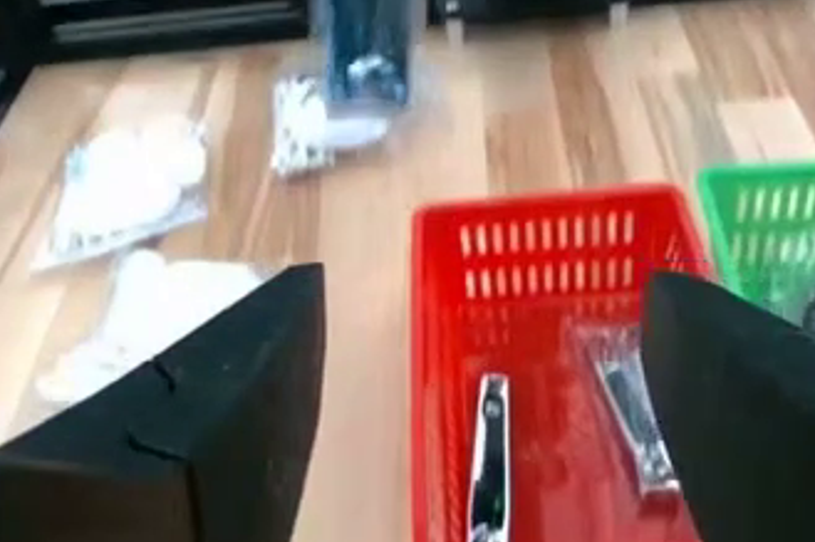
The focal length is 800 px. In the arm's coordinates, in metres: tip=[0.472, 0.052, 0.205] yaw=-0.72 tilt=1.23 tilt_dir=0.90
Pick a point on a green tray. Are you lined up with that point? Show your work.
Green tray: at (803, 214)
Spot straight below the gripper: below the picture
Offset right in the picture ≈ 0.138 m
Offset up in the picture ≈ 0.178 m
Picture right, in the arm's axes = (cos(yaw), sin(yaw)) = (cos(-0.72), sin(-0.72)) = (0.752, -0.659)
Picture up, in the arm's axes = (-sin(yaw), cos(yaw)) = (0.659, 0.752)
Move = offset right × picture right + offset up × picture up = 0.138 × (0.752, -0.659) + 0.178 × (0.659, 0.752) = (0.221, 0.043) m
Target = tip + move = (0.472, 0.052) + (0.221, 0.043) = (0.693, 0.095) m
Length of the move = √(0.221² + 0.043²) = 0.225 m
Lined up (within 0.02 m)? 0.225 ≥ 0.02, so no
